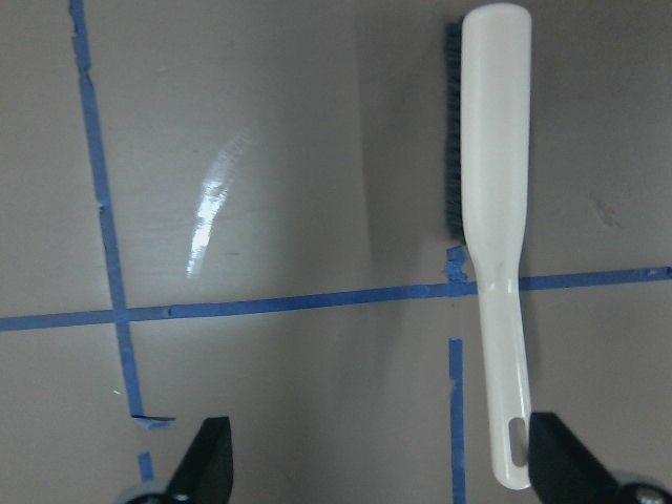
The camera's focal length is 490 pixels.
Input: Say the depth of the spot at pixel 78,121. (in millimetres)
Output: 325 mm.
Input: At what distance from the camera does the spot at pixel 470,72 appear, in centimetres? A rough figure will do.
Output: 27 cm.
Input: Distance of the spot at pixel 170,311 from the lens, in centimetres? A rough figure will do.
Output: 35 cm.
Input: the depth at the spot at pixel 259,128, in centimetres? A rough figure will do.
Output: 33 cm.
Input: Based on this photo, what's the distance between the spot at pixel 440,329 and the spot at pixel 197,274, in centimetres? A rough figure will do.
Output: 18 cm.
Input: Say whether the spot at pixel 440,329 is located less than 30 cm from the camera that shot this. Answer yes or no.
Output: No.
